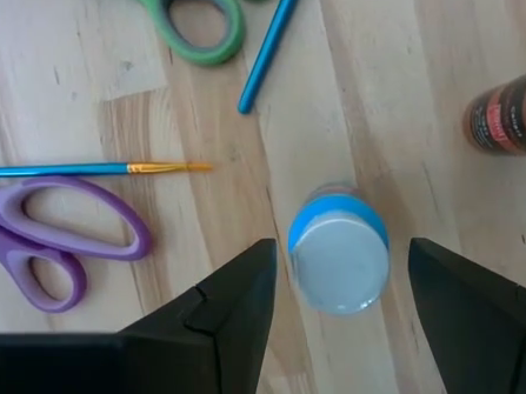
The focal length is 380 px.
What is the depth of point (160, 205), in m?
0.207
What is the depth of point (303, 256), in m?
0.104
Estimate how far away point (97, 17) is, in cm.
20.0
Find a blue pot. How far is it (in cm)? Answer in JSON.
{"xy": [338, 249], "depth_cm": 10.3}
